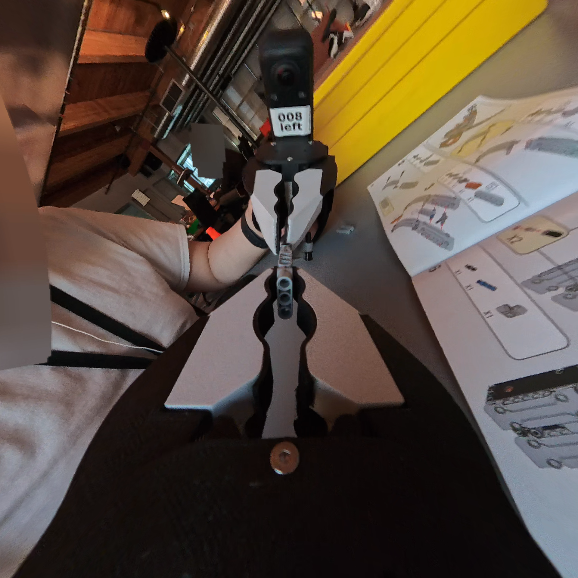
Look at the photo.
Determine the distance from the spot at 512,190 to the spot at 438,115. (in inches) 8.0 in
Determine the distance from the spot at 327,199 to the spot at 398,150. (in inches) 4.7 in
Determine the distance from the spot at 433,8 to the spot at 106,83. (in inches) 249.1 in
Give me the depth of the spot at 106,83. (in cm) 434.3 cm
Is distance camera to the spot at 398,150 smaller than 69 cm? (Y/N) Y
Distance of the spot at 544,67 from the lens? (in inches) 7.6 in
